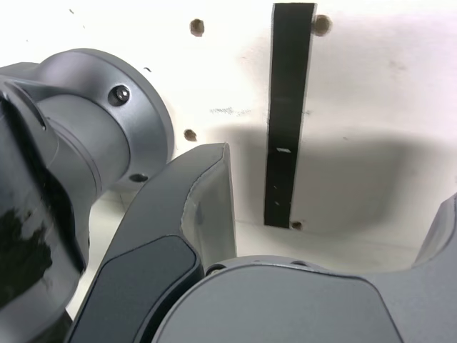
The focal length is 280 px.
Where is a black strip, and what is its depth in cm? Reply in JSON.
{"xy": [293, 18], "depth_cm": 13.6}
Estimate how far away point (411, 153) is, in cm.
15.9
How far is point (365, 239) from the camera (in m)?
0.20
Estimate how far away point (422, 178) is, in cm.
16.6
